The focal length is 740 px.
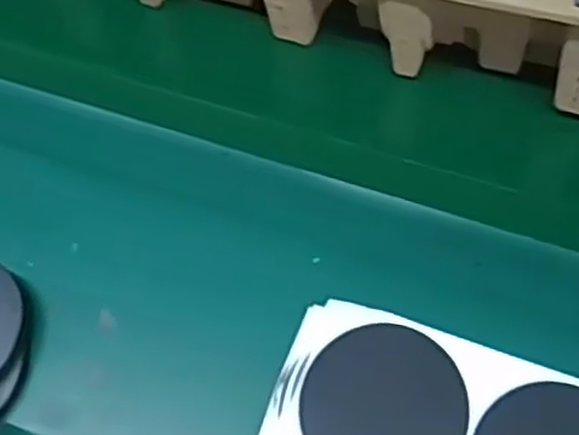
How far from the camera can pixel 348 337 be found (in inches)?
17.68

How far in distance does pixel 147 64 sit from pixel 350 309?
33.9cm

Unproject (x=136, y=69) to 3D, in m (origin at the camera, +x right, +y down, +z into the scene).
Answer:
(-0.139, -0.136, 0.684)

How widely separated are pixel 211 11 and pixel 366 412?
1.263ft

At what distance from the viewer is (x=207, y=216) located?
552 mm

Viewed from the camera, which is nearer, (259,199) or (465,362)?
(465,362)

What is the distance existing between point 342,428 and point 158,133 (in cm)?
26.1

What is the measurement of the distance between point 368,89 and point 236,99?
0.403ft

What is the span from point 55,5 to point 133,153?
0.660 feet

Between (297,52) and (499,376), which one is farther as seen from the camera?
(297,52)

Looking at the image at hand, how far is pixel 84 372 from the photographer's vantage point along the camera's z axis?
1.585 ft

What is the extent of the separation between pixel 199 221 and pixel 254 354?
0.12 m

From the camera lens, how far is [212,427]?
0.46 m

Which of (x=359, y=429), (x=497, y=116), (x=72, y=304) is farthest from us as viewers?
(x=497, y=116)

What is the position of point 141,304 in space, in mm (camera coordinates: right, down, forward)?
(-99, 58, 511)

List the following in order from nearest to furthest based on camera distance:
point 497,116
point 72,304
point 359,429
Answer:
point 359,429
point 72,304
point 497,116

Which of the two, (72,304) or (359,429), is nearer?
(359,429)

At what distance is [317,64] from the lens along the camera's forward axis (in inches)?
25.40

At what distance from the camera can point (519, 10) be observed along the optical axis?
1.514ft

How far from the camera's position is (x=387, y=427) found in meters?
0.43

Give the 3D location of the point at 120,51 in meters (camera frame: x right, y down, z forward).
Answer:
(-0.152, -0.151, 0.678)

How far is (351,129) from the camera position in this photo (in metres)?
0.65

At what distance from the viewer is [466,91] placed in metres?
0.61
